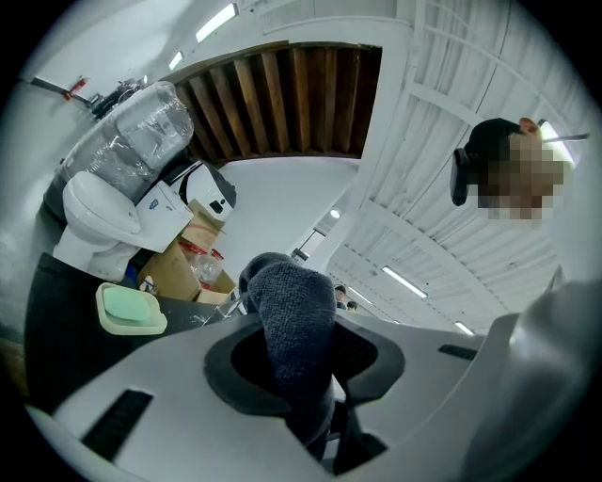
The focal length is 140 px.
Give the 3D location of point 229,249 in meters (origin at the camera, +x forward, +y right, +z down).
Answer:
(1.265, -0.672, 0.076)

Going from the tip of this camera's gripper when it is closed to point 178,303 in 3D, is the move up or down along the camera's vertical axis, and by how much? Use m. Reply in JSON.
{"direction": "down", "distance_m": 0.107}

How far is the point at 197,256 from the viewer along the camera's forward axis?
3.068 ft

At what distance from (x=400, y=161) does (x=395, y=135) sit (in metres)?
0.36

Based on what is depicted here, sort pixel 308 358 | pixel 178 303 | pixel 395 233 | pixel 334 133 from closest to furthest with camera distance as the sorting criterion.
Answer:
1. pixel 308 358
2. pixel 178 303
3. pixel 334 133
4. pixel 395 233

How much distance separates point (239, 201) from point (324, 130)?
1.25m

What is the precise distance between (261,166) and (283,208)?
2.672ft

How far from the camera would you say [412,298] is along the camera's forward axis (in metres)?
3.22

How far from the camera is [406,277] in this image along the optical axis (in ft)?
9.37

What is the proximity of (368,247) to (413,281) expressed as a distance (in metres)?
1.42

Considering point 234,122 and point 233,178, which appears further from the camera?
point 233,178

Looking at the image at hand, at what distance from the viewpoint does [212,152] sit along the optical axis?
1668 mm

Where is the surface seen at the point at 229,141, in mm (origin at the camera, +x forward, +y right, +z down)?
(1575, -957, -1339)

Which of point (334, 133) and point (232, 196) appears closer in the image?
point (232, 196)

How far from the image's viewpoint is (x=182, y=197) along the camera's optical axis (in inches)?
35.16

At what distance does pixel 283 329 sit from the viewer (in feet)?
0.21

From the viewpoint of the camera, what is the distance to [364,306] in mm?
5272

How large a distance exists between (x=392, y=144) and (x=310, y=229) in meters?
1.28

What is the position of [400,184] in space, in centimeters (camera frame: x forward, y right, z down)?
(157.0, 130.7, -73.3)

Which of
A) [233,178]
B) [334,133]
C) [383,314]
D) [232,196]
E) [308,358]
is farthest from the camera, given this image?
[383,314]

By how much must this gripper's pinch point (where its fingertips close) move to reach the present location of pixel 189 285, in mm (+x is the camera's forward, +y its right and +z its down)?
(513, -591, 183)

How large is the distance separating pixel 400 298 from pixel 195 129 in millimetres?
5996

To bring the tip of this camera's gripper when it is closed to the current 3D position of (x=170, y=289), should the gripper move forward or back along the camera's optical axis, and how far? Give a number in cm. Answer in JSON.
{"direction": "forward", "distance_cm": 50.8}

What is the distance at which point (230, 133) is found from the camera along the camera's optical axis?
146.4 cm

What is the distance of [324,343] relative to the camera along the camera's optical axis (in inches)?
2.63

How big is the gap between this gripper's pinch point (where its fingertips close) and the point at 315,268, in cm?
195.5

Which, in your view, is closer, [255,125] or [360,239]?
[255,125]
